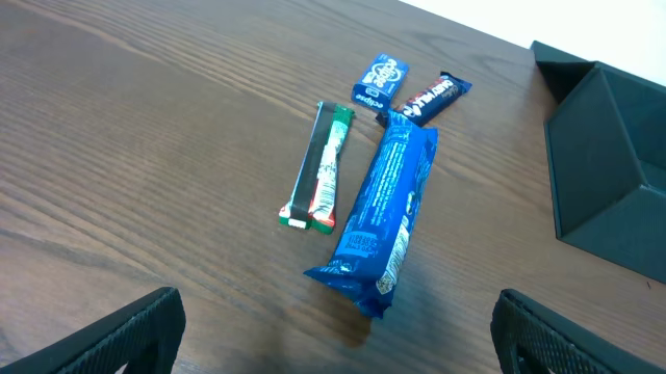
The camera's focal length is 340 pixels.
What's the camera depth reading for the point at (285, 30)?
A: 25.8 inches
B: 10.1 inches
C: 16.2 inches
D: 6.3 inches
C
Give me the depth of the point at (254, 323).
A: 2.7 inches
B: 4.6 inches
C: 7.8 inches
C
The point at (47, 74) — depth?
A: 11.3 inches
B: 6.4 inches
A
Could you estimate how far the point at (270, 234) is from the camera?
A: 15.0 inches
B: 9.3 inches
B
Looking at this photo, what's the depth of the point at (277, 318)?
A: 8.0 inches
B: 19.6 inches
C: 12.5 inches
A
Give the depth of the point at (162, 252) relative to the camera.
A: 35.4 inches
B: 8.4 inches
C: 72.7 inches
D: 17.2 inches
B
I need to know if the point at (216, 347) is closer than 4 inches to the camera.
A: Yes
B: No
B
